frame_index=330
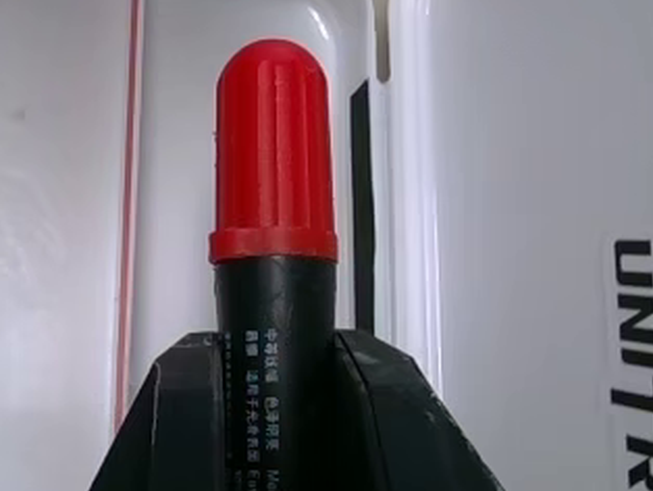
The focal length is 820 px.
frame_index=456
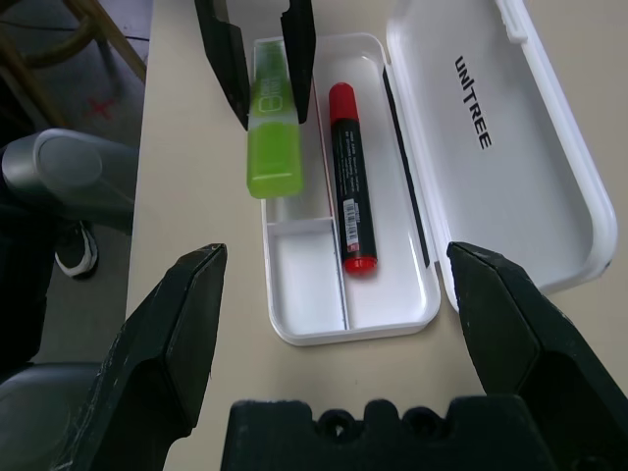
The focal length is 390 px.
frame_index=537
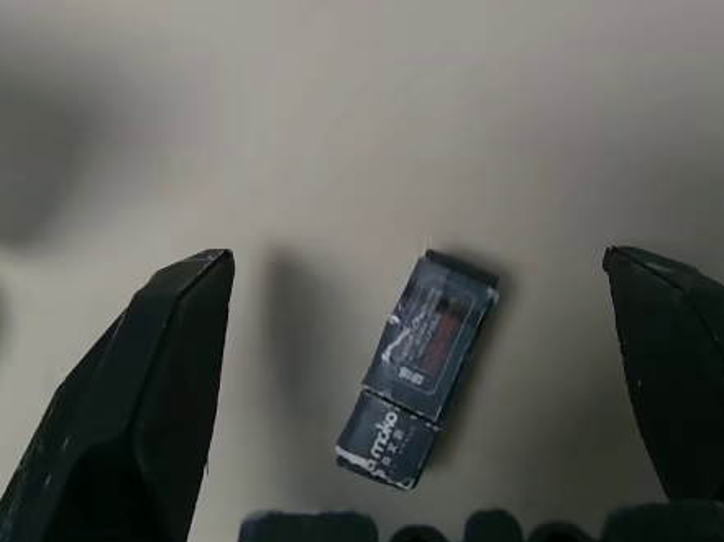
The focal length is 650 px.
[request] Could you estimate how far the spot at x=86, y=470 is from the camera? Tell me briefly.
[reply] Somewhere near 7.3 centimeters.
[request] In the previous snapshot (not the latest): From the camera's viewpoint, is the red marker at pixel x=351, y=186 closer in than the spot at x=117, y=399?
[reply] No.
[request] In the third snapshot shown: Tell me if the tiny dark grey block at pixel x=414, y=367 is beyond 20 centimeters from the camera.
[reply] No.
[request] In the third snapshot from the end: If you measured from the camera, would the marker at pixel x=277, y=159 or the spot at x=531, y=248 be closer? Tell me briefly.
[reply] That's the marker at pixel x=277, y=159.
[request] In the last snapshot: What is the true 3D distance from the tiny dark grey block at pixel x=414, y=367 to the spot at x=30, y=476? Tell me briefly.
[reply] Around 6.7 centimeters, point to point.
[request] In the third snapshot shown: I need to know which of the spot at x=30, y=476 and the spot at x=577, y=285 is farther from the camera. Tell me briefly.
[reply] It would be the spot at x=577, y=285.
